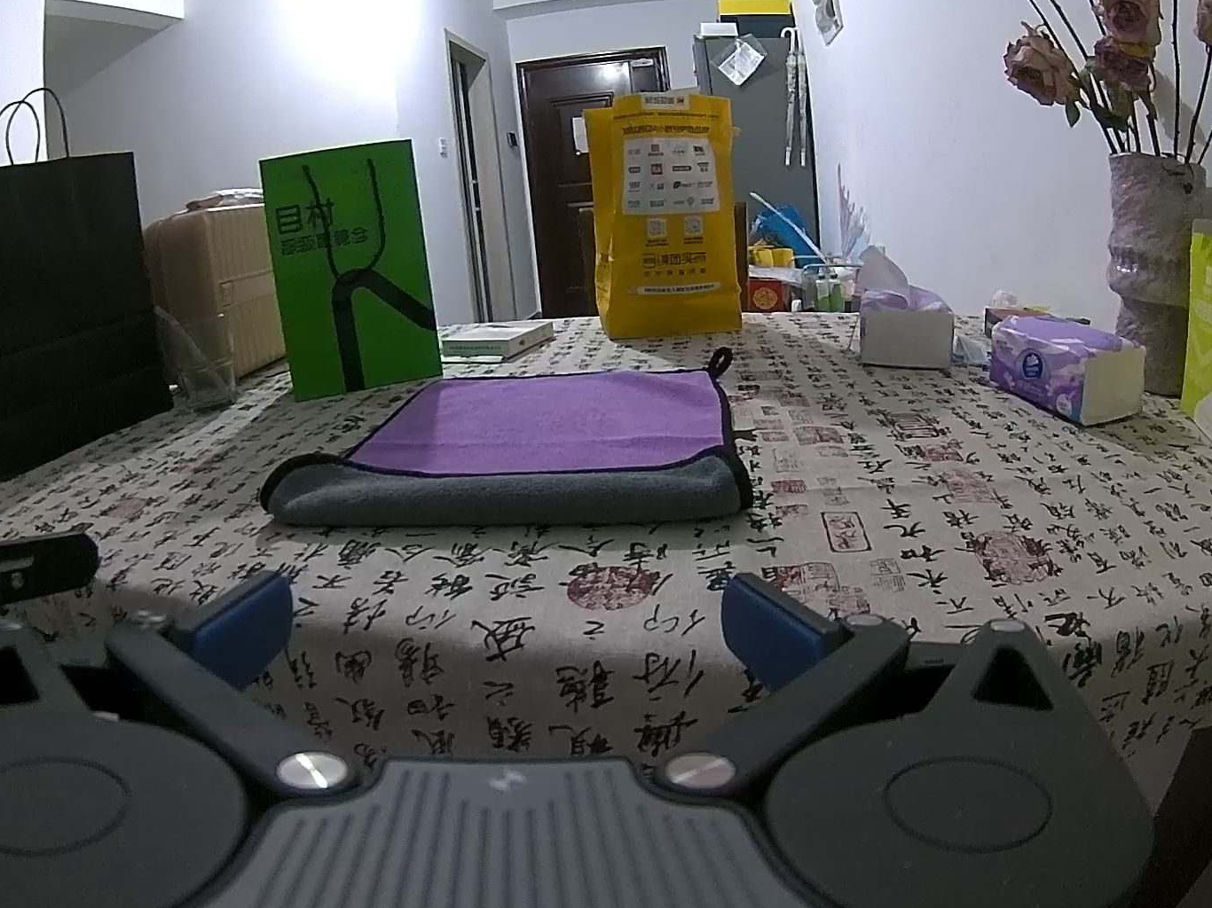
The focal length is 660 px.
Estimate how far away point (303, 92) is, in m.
3.017
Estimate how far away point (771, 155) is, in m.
2.993
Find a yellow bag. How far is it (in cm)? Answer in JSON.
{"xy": [663, 189], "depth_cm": 74.9}
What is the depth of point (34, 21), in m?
2.052
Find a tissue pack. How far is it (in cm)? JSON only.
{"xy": [1076, 356], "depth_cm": 38.5}
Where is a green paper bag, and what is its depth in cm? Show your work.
Location: (342, 213)
Endpoints: (275, 280), (426, 259)
Apparent size = sqrt((426 - 275)^2 + (280 - 259)^2) = 152 px
Real size: about 16.8 cm
Depth = focal length * real size / apparent size = 660 * 16.8 / 152 = 72.9 cm
